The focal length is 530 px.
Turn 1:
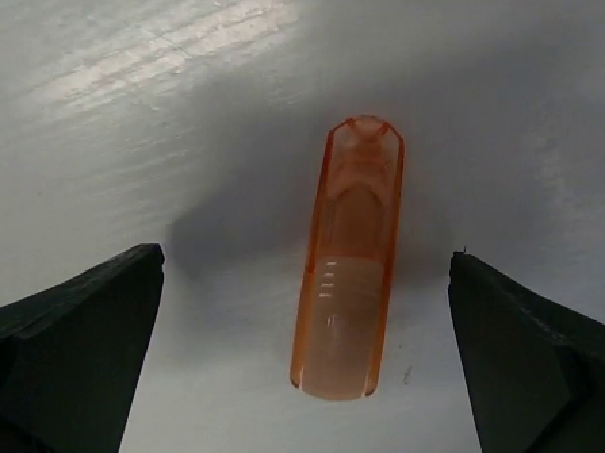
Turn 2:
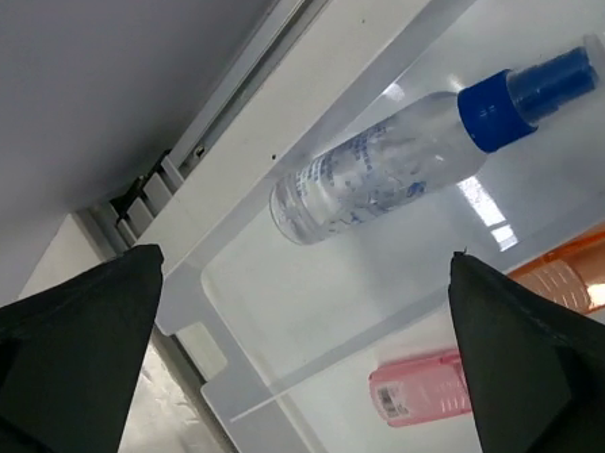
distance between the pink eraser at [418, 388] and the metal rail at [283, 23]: 173 mm
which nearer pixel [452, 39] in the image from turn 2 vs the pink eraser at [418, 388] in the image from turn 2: Pixel [452, 39] in the image from turn 2
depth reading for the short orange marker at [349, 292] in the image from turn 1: 149 mm
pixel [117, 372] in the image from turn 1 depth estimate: 124 mm
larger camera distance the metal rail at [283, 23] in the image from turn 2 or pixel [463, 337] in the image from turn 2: The metal rail at [283, 23] in the image from turn 2
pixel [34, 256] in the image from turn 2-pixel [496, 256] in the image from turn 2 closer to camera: Pixel [496, 256] in the image from turn 2
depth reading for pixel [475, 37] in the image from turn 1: 130 mm
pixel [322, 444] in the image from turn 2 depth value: 295 mm
